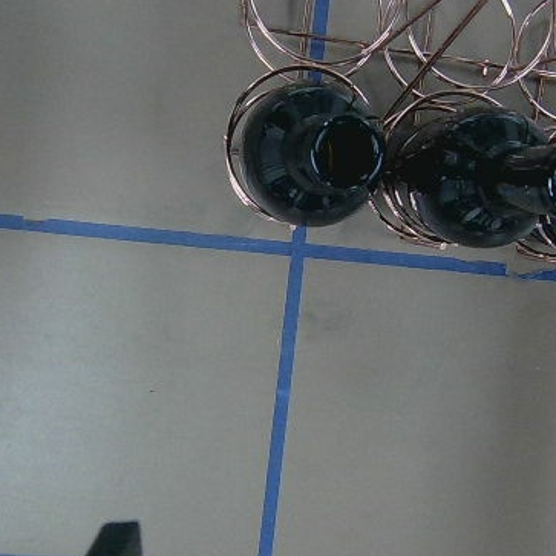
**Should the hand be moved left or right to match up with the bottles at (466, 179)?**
Right.

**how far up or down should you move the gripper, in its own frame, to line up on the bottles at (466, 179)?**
Up by 3.2 inches.

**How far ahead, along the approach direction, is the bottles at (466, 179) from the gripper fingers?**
7.3 inches.

